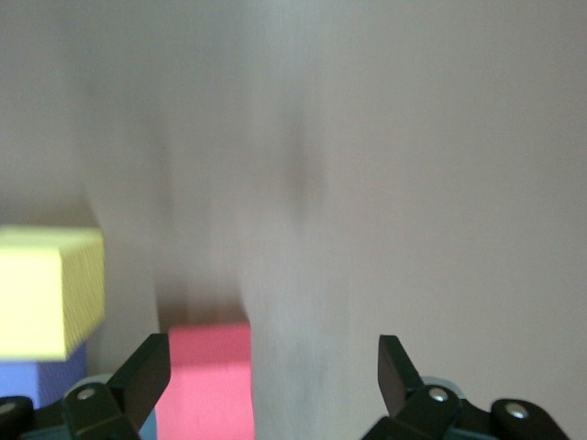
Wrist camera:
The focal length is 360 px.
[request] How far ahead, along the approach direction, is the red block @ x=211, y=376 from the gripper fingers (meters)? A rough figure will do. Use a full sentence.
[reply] The fingertips would draw level with the red block @ x=211, y=376 after a forward move of 0.03 meters.
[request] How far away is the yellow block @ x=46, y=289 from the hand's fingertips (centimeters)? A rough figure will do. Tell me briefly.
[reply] The yellow block @ x=46, y=289 lies roughly 13 centimeters from the fingertips.
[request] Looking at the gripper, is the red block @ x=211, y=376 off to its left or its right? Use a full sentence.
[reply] Relative to the gripper, the red block @ x=211, y=376 is on the left.
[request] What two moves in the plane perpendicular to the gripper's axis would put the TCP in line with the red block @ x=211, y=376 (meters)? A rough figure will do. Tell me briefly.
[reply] The gripper should go 0.04 meters left and 0.03 meters down.
